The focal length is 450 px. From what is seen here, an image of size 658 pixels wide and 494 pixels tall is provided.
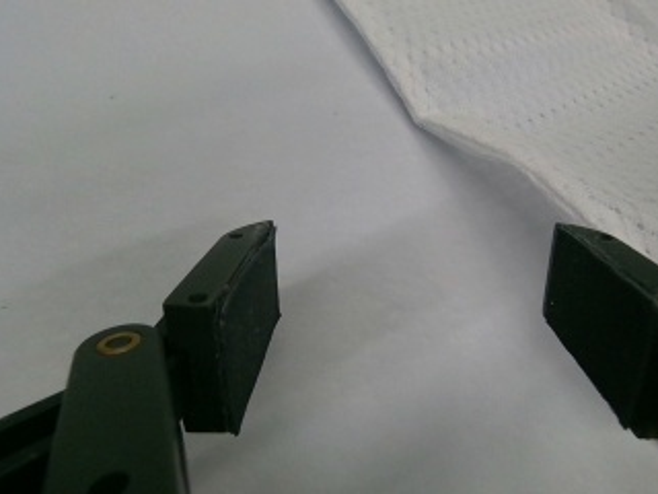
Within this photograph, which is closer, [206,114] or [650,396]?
[650,396]

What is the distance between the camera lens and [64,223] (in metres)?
0.129

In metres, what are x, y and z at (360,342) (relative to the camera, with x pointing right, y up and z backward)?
(0.009, -0.027, -0.128)

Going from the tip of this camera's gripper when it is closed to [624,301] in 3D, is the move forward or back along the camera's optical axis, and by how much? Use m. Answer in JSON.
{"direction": "back", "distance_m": 0.039}

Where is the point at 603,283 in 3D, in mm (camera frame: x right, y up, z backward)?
(50, -7, -77)

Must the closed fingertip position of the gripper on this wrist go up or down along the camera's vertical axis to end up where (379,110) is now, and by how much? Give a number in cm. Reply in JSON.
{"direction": "up", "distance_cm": 5.2}

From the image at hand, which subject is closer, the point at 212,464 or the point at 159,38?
the point at 212,464

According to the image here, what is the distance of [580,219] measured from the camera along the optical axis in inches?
6.14

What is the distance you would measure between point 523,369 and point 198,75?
0.469 feet

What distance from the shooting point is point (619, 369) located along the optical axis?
72 mm

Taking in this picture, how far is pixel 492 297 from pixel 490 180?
0.045 metres

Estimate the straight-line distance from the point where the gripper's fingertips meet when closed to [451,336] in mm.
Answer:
38

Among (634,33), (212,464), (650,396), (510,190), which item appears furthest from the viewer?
(634,33)

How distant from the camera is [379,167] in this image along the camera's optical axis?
152 millimetres

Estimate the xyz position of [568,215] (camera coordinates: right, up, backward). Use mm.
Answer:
(88, 12, -156)

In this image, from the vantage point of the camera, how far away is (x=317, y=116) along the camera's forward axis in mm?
157

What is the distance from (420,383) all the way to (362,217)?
0.178ft

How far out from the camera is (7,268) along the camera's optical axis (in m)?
0.122

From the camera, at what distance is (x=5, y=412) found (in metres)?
0.110

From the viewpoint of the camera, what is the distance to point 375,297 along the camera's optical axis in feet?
0.440

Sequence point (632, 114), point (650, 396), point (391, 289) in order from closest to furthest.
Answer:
point (650, 396) → point (391, 289) → point (632, 114)

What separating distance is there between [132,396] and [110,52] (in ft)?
0.442

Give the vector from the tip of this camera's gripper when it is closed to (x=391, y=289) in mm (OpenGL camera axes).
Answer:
(0, -11, -26)

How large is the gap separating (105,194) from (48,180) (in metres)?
0.016

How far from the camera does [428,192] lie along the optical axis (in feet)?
0.498

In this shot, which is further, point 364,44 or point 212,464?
point 364,44
